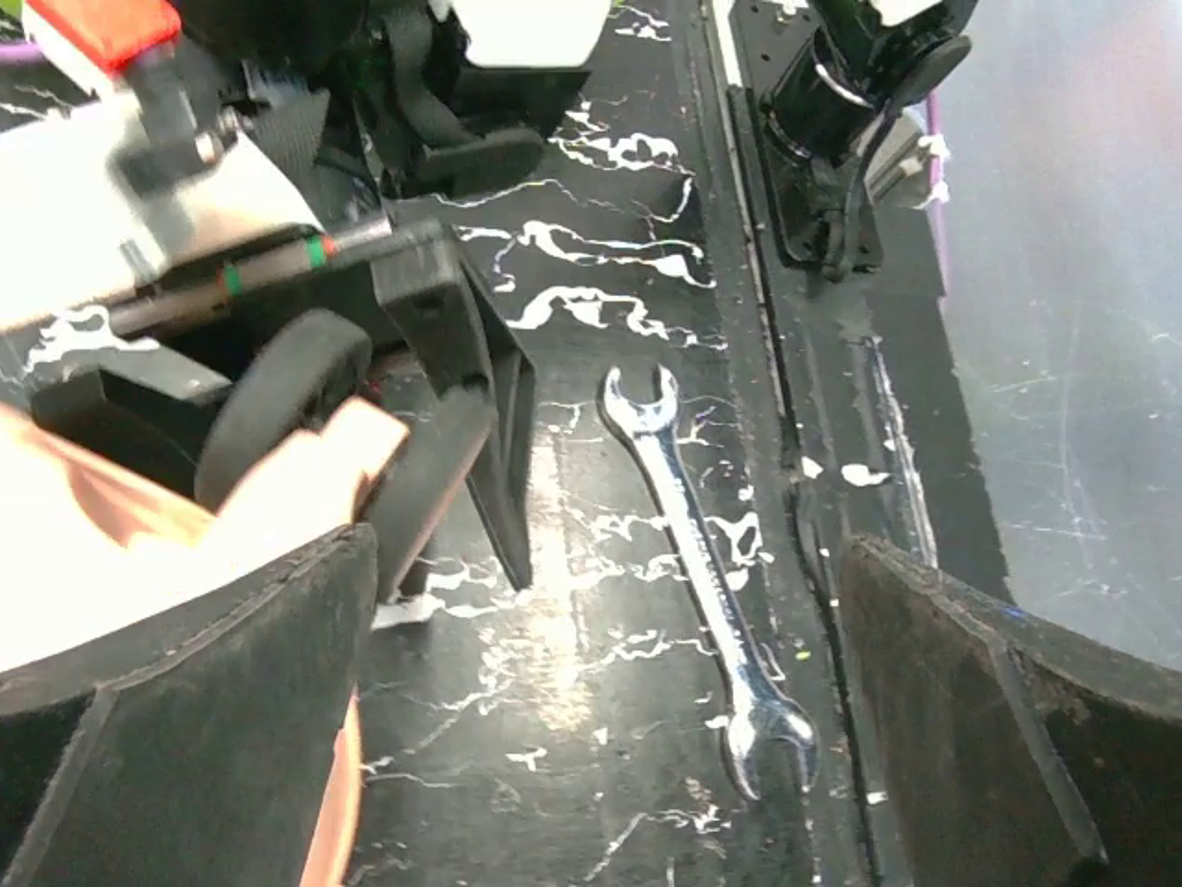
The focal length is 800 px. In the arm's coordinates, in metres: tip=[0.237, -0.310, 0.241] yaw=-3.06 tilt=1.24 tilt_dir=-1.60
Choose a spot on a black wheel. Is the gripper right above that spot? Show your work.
Black wheel: at (305, 374)
Where the gripper would land: (453, 654)
Offset right in the image ≈ -0.060 m
Offset up in the image ≈ 0.043 m
Image right, in the arm's axes = (cos(yaw), sin(yaw)) = (cos(-3.06), sin(-3.06)) = (-0.997, -0.082)
Image up, in the arm's axes = (-sin(yaw), cos(yaw)) = (0.082, -0.997)
Move = offset right × image right + offset up × image up = -0.060 × (-0.997, -0.082) + 0.043 × (0.082, -0.997) = (0.063, -0.038) m
Goal = tip + move = (0.237, -0.310) + (0.063, -0.038) = (0.300, -0.348) m
Distance to move = √(0.063² + (-0.038)²) = 0.074 m
Lined up (within 0.02 m)? 0.074 ≥ 0.02, so no
